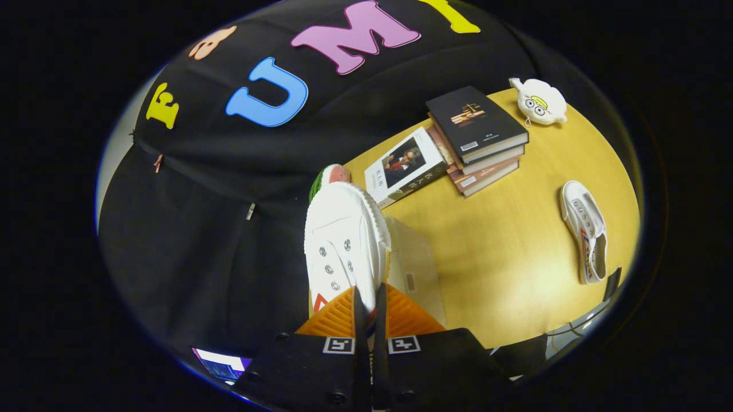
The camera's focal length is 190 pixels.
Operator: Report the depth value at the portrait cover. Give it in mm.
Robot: 498
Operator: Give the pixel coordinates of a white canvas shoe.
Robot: x=342, y=240
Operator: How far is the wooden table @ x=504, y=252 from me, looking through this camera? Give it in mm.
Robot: 313
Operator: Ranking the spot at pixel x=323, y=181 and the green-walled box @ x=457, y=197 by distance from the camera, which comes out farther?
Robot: Green-walled box not found.
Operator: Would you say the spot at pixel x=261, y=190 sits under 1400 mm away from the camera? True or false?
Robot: True.
